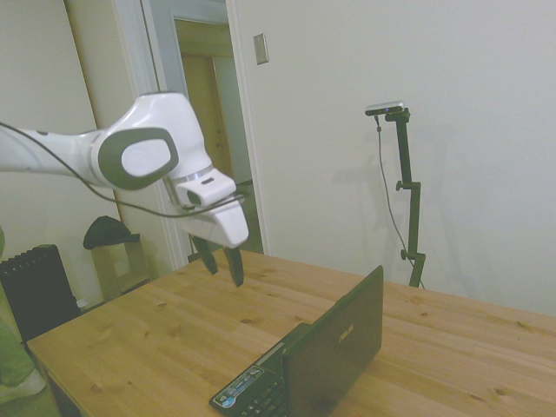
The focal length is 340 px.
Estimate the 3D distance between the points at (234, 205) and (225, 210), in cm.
1.8
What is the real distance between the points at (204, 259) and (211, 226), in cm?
12.8
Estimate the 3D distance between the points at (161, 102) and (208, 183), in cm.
13.7
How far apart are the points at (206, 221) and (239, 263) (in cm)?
9.8
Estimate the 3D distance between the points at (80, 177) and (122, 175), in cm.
12.6
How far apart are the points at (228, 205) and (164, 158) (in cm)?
11.7
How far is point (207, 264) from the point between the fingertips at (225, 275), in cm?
4.6
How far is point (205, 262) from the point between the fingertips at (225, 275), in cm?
5.0
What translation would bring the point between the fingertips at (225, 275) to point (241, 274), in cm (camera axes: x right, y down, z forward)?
3.6, -1.0, -3.7
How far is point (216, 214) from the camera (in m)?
0.523
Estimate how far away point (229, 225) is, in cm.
53.2
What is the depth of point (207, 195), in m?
0.516
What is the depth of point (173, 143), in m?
0.502
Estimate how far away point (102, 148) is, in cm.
45.4
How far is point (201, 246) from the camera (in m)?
0.660
